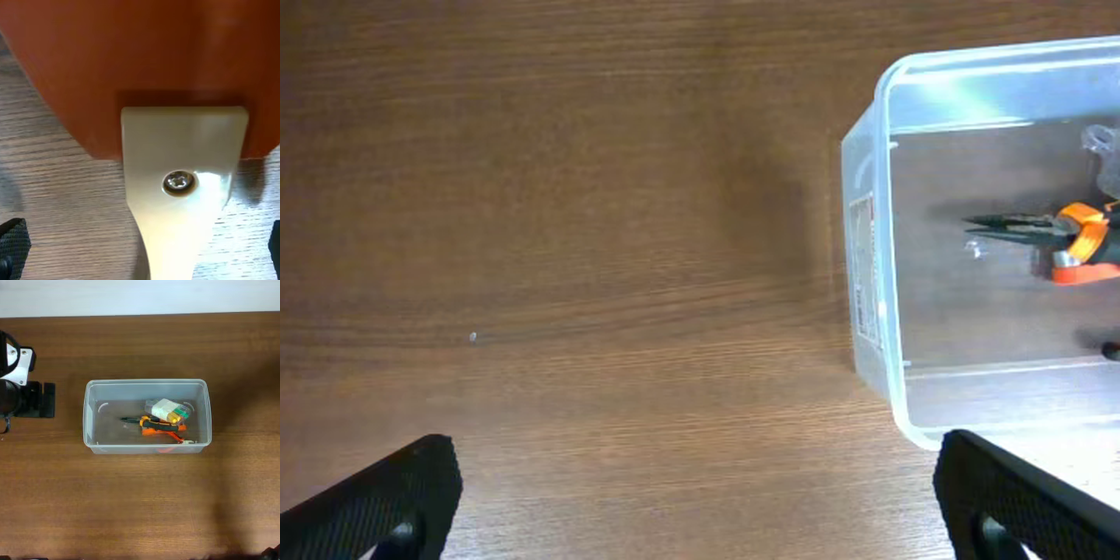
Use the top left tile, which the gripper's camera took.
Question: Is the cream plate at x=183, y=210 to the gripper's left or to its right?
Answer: right

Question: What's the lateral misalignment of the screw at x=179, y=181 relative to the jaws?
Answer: 0.4 in to the right

